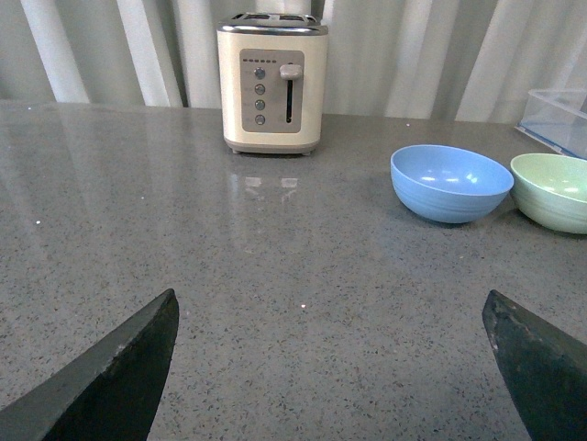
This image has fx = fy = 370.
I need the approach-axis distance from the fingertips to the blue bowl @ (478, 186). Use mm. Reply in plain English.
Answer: Along the tool axis, the blue bowl @ (478, 186) sits beyond the tool tip by 333 millimeters.
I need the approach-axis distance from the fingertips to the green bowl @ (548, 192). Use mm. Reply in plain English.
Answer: Along the tool axis, the green bowl @ (548, 192) sits beyond the tool tip by 269 millimeters.
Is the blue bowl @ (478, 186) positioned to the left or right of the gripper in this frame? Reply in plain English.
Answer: Compared with the jaws, the blue bowl @ (478, 186) is off to the right.
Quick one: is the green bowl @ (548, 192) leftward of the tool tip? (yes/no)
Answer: No
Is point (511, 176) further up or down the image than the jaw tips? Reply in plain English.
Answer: Point (511, 176) is further up in the image.
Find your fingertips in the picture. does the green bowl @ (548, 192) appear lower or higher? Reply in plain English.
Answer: The green bowl @ (548, 192) is higher in the picture.
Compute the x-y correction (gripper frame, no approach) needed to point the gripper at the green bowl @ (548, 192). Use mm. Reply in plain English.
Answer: The in-plane displacement from the gripper axis to the green bowl @ (548, 192) amounts to 260 millimeters to the right and 90 millimeters down.
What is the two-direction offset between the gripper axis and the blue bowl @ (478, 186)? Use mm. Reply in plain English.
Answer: To line the gripper up with the blue bowl @ (478, 186) in its own frame, it should move 218 millimeters to the right and 111 millimeters down.
